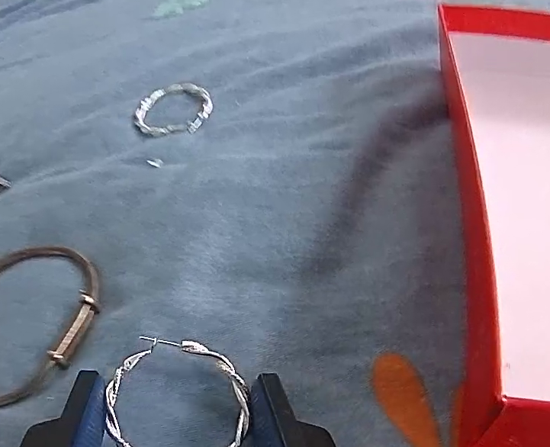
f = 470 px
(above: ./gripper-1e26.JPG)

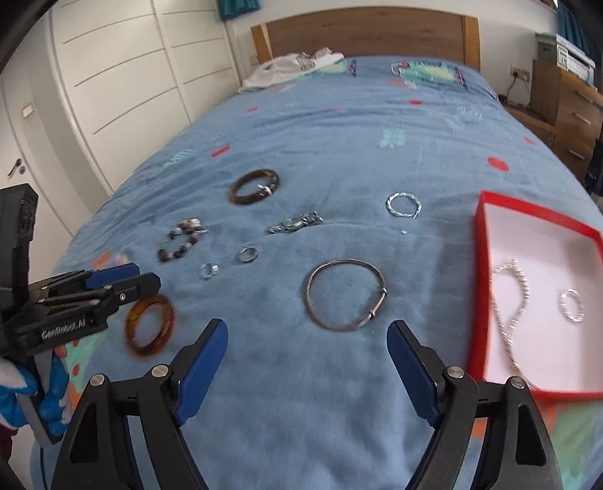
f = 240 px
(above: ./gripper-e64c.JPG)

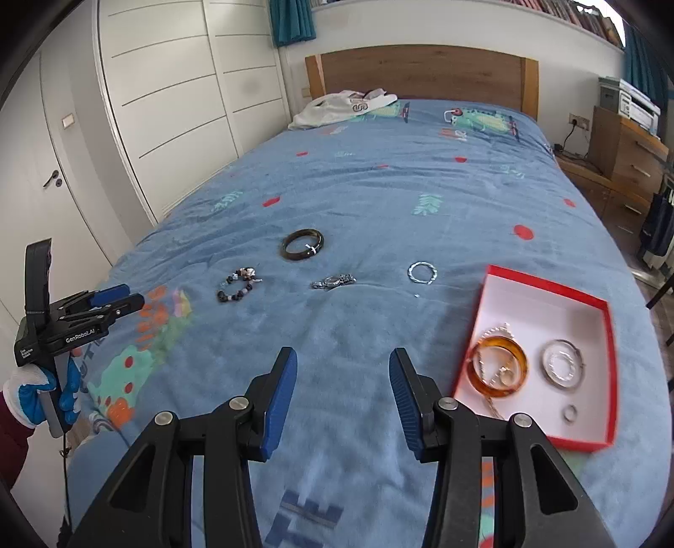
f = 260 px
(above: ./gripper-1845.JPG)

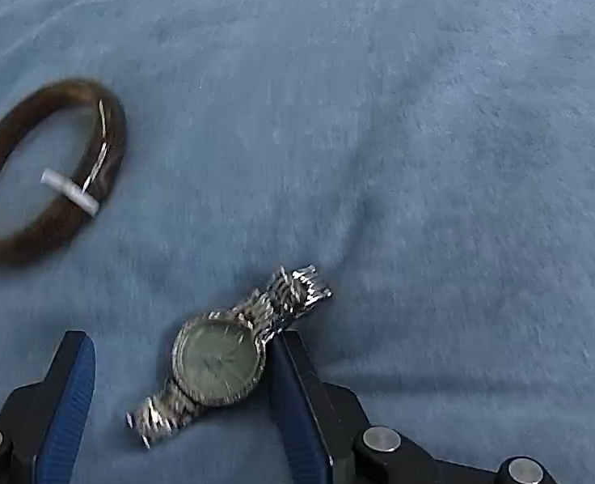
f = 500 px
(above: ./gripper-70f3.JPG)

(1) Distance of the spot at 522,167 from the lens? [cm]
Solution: 11.0
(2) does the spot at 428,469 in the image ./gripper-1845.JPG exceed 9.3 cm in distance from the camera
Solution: Yes
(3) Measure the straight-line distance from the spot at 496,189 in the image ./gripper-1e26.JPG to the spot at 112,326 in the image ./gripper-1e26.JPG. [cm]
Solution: 15.0
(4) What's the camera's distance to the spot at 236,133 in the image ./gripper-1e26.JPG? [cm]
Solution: 20.8
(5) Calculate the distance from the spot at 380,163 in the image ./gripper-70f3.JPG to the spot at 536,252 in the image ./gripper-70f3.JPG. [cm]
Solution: 4.4
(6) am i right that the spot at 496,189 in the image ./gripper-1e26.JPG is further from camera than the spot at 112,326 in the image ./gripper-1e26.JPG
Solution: Yes
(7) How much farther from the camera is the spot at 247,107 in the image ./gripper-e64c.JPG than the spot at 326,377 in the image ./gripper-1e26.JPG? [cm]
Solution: 67.7
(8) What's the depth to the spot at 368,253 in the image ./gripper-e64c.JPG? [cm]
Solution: 21.7
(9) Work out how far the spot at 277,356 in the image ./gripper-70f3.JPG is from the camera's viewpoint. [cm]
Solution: 10.3
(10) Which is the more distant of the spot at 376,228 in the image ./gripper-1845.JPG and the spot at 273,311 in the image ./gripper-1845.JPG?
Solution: spot at 376,228 in the image ./gripper-1845.JPG
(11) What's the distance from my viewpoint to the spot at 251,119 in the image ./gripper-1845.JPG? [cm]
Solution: 140.3
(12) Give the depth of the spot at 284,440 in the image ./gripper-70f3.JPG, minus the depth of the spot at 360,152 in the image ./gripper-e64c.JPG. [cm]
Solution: -26.2
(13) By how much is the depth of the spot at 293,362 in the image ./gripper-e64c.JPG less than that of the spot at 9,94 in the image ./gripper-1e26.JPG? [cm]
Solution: 12.0
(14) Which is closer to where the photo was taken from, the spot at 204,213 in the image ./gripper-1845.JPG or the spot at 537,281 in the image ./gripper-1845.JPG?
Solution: spot at 537,281 in the image ./gripper-1845.JPG
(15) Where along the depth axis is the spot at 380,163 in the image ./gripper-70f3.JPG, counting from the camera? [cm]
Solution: 12.0
